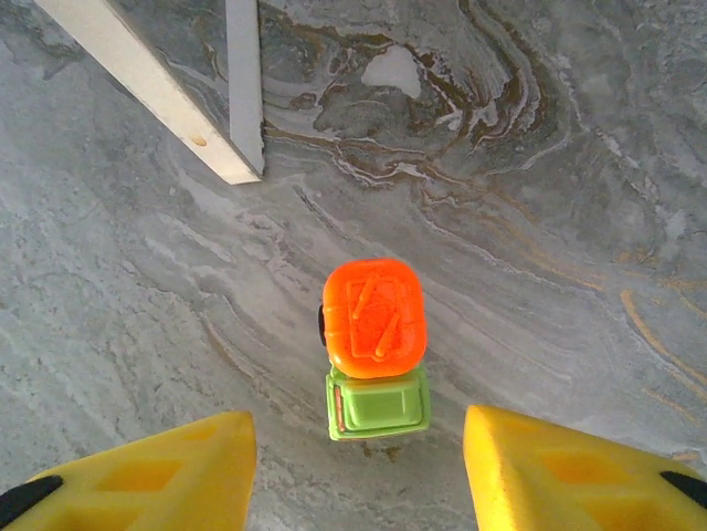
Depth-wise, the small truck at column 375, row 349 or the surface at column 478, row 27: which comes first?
small truck at column 375, row 349

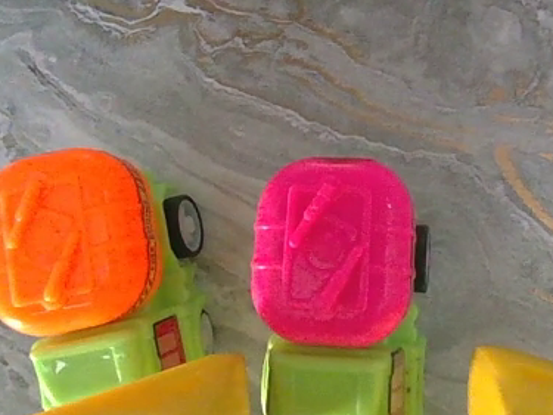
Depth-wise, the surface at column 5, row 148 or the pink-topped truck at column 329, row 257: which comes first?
pink-topped truck at column 329, row 257

